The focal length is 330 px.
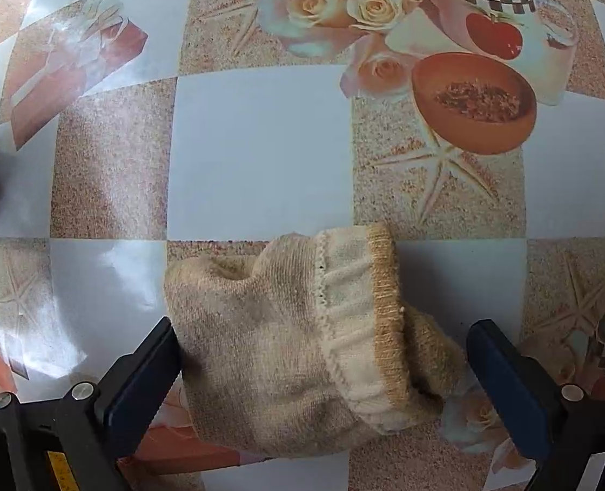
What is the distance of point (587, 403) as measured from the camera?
0.171ft

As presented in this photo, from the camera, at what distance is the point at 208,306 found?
9.3 cm

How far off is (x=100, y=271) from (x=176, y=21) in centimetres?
10.7

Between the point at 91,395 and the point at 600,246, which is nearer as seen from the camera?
the point at 91,395

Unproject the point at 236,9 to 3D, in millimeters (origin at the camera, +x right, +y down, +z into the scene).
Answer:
(-28, -92, 106)

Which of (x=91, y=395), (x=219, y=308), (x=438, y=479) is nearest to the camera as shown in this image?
(x=91, y=395)

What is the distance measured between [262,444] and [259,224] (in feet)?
0.243

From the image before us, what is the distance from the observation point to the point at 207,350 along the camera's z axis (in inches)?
3.78

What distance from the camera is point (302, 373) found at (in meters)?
0.087

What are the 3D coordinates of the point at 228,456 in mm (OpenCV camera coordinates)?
(-33, 91, 120)

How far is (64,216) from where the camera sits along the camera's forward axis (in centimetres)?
11.8

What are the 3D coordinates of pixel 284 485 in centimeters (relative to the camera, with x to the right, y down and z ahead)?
(-1.0, 10.6, 11.9)

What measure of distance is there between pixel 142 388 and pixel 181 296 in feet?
0.100

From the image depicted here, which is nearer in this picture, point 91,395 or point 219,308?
point 91,395

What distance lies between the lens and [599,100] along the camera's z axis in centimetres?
9.3

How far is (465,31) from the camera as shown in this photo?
9.8cm

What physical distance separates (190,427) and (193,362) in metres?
0.047

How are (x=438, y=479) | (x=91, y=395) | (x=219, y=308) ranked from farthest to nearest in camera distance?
1. (x=438, y=479)
2. (x=219, y=308)
3. (x=91, y=395)

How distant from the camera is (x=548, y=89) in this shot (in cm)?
9.6

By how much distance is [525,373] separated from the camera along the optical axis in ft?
0.228

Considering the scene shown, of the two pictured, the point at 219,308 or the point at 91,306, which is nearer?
the point at 219,308

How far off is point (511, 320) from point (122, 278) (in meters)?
0.150

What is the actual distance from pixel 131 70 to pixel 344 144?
0.309 ft
